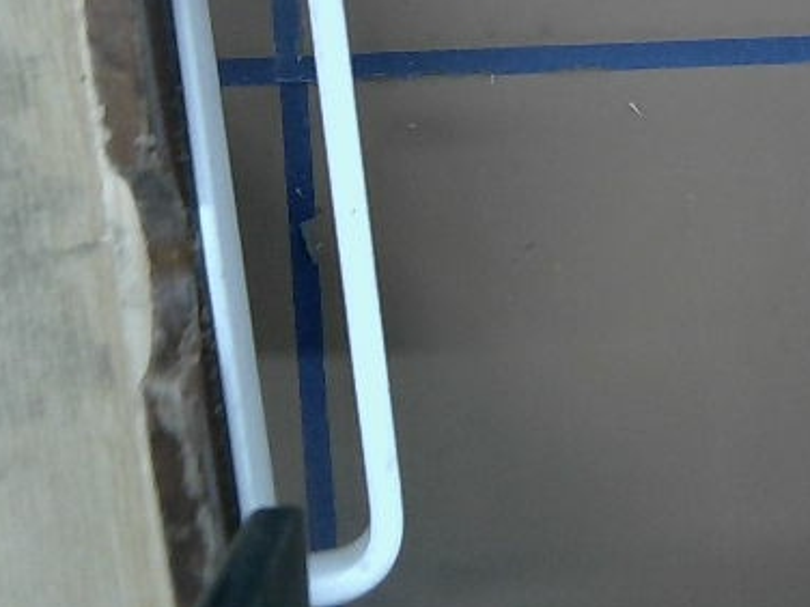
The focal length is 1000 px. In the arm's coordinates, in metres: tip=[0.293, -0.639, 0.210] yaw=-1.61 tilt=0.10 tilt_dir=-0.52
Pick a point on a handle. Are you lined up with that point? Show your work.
Handle: at (350, 569)
Spot straight below the gripper: (544, 306)
Gap right in the picture ≈ -0.051 m
Gap up in the picture ≈ -0.035 m
Picture right, in the arm's axes = (cos(yaw), sin(yaw)) = (cos(-1.61), sin(-1.61)) = (-0.039, -0.999)
Picture up, in the arm's axes = (-sin(yaw), cos(yaw)) = (0.999, -0.039)
Move = gap right × picture right + gap up × picture up = -0.051 × (-0.039, -0.999) + (-0.035) × (0.999, -0.039) = (-0.033, 0.052) m
Target = tip + move = (0.293, -0.639) + (-0.033, 0.052) = (0.260, -0.587) m
Distance to move = √((-0.033)² + 0.052²) = 0.062 m
Lined up (within 0.02 m)? 0.062 ≥ 0.02, so no
